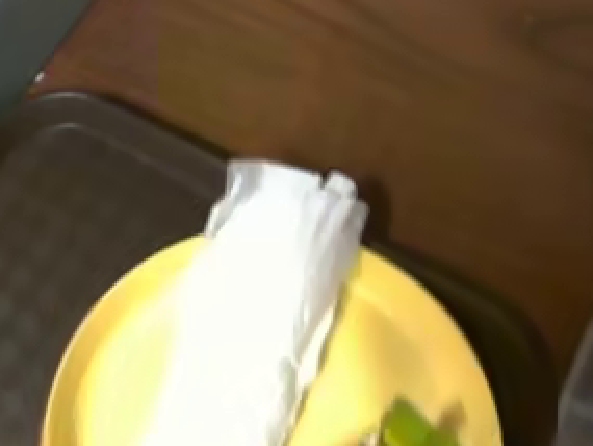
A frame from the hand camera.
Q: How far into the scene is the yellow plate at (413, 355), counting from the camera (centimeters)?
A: Depth: 30.4 centimeters.
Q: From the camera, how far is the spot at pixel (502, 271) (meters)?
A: The camera is 0.333 meters from the spot at pixel (502, 271).
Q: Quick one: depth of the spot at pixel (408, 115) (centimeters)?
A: The camera is 36.3 centimeters from the spot at pixel (408, 115).
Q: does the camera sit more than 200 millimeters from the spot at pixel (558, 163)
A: Yes
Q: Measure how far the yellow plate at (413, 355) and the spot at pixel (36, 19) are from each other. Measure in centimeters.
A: Just about 25.3 centimeters.
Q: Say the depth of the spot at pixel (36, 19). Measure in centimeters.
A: Its depth is about 34.6 centimeters.
